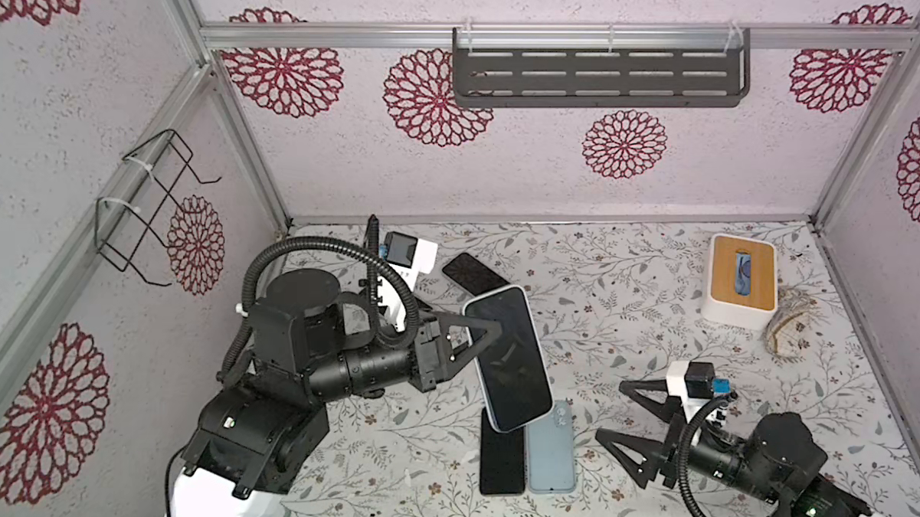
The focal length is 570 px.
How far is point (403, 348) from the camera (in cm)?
52.4
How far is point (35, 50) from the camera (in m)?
0.64
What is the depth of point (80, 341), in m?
0.72
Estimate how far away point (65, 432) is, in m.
0.69
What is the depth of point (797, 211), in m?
1.27
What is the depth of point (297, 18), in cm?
93.1
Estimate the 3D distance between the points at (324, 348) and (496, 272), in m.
0.68
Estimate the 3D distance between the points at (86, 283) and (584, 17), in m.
0.80
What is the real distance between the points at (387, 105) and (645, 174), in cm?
54.0
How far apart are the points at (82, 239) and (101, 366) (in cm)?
17.7
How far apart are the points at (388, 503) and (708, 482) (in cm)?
49.3
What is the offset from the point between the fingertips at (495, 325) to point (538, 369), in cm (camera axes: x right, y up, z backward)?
4.5, -5.0, -2.9
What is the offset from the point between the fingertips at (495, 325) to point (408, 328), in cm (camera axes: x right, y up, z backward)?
-7.3, 0.5, 8.1
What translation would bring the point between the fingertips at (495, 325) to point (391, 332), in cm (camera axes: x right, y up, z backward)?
-9.3, 0.0, 6.3
